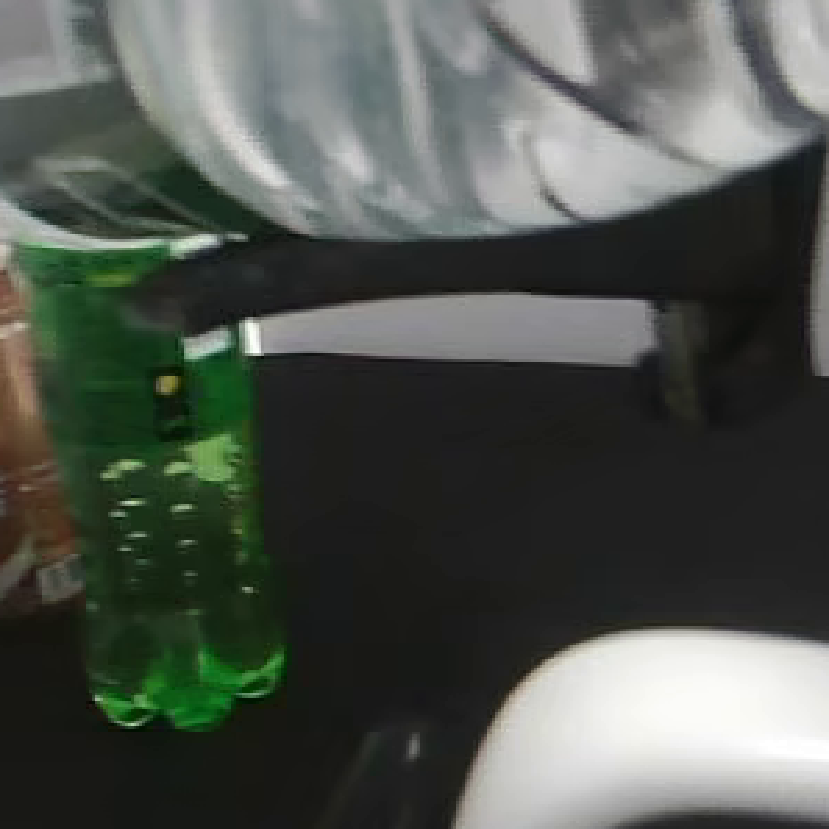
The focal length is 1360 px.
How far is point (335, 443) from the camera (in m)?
0.62
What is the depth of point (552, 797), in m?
0.08
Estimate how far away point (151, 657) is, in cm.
40.6
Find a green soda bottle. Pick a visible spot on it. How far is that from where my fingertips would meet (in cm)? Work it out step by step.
Where the fingertips would meet: pixel (468, 823), depth ≈ 12.0 cm
Green soda bottle: pixel (148, 410), depth ≈ 37.7 cm
Ahead = object depth − fingertip depth = 37.7 − 12.0 = 25.7 cm
Right of the fingertips ≈ -8.3 cm
Down from the fingertips ≈ -4.6 cm
Distance = √(ahead² + right² + down²) = √(25.7² + (-8.3)² + (-4.6)²) = 27.4 cm
